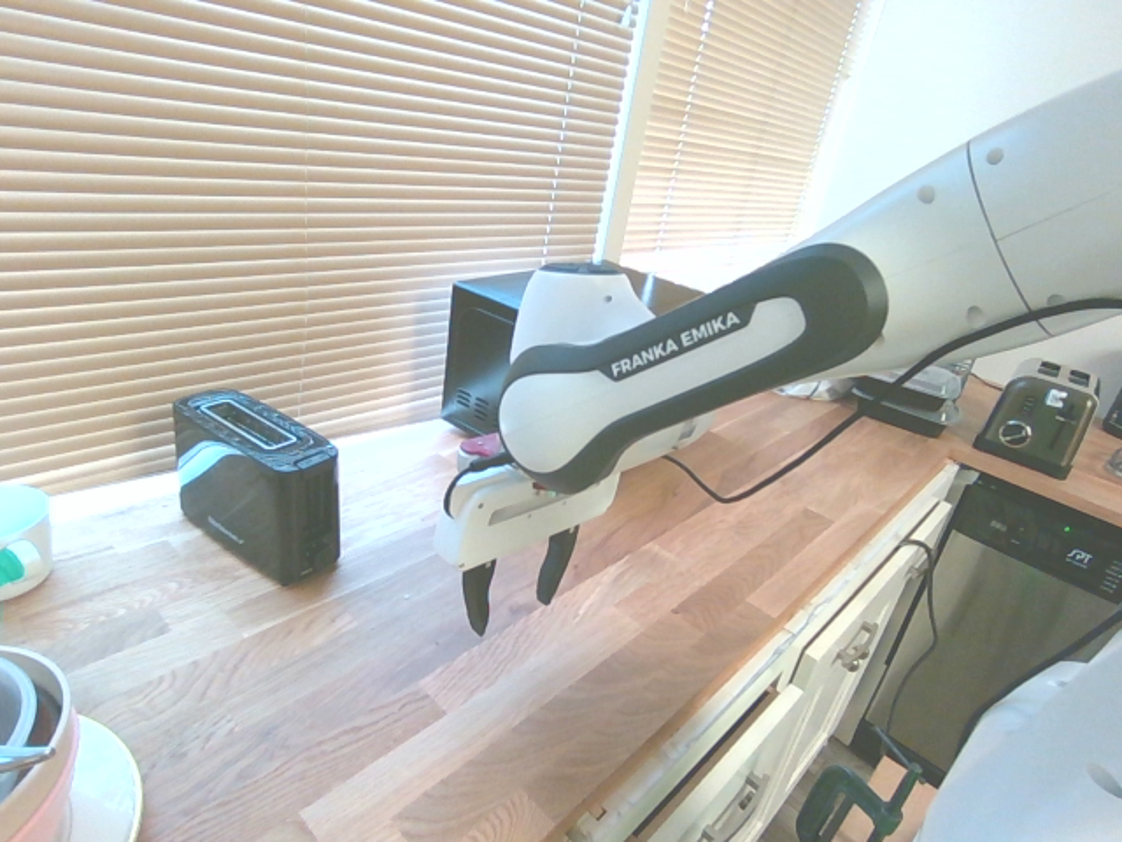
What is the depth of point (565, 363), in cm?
43.1
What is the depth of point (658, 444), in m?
0.482
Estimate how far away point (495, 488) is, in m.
0.570
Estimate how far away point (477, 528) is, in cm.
57.3
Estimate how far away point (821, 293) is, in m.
0.344
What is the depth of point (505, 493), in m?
0.579
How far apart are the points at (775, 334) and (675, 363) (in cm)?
5.7
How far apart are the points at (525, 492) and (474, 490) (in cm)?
5.3
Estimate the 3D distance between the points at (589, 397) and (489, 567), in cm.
25.6
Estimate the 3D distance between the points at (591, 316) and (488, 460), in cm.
14.4
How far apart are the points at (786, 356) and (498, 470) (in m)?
0.291
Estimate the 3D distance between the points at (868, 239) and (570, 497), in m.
0.371
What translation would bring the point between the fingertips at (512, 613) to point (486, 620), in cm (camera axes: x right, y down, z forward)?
-2.1, -0.6, -4.6
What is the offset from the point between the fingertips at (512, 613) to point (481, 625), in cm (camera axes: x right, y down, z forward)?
-2.6, -0.1, -4.7
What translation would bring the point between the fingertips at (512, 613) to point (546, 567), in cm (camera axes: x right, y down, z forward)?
3.3, -4.2, 1.4
